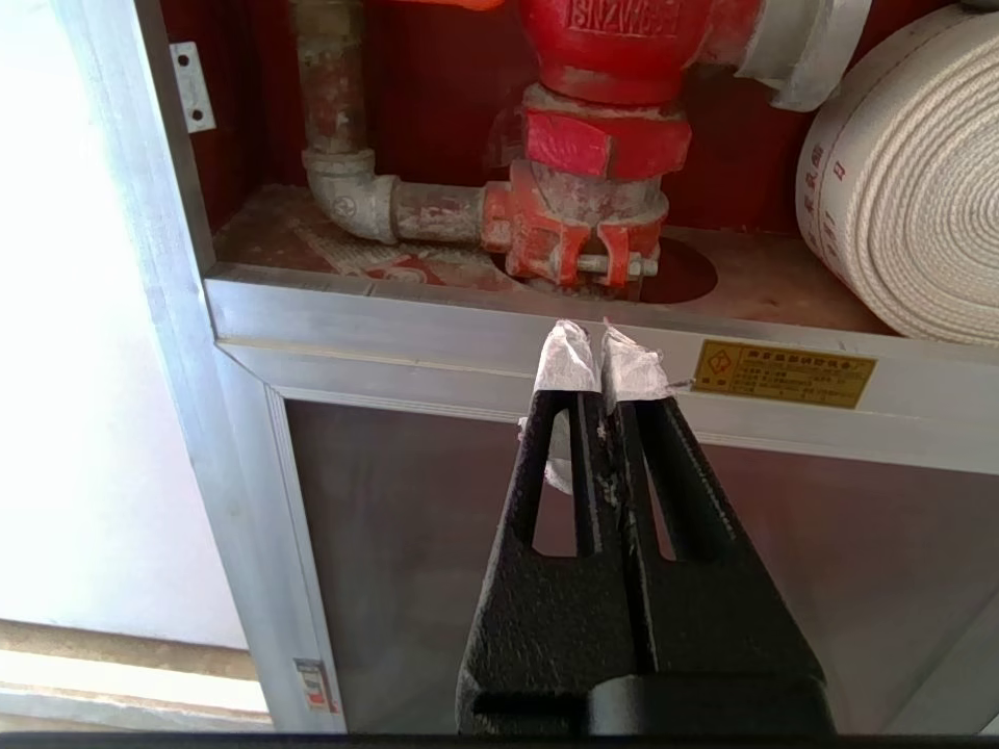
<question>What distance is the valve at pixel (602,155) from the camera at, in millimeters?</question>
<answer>about 330 mm</answer>
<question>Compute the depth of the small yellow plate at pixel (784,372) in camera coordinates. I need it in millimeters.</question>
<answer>about 347 mm</answer>
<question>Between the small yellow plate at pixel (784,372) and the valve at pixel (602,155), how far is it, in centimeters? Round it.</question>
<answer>about 14 cm</answer>
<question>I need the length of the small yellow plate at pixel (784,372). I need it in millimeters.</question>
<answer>about 88 mm</answer>
